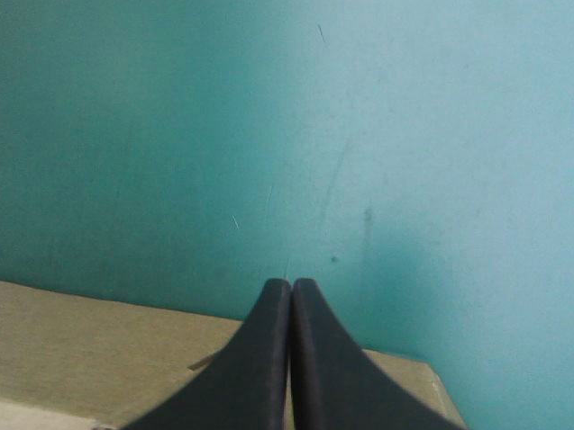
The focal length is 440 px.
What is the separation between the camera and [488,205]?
11.24 inches

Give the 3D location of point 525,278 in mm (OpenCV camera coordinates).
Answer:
(146, 39, 277)

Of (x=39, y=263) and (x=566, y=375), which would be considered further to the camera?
(x=39, y=263)

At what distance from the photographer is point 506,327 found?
10.95 inches

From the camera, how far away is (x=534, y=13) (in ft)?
0.942

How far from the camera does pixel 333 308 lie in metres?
0.305

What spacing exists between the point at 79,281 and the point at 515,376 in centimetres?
31.2

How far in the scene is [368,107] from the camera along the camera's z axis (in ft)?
1.019

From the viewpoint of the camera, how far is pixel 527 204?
0.279 m

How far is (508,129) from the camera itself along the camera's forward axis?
0.937 feet

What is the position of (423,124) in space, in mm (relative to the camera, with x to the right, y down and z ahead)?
(92, -61, 300)

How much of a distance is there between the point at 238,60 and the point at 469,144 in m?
0.178

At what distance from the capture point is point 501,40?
29.1 centimetres

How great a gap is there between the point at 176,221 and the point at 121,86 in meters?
0.121

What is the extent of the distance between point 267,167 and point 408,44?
0.432 ft

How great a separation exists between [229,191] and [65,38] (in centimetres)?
19.8

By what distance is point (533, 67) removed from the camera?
28.5cm

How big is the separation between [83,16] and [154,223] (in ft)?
0.615

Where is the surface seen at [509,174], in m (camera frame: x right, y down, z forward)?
(0.141, -0.026, 0.283)
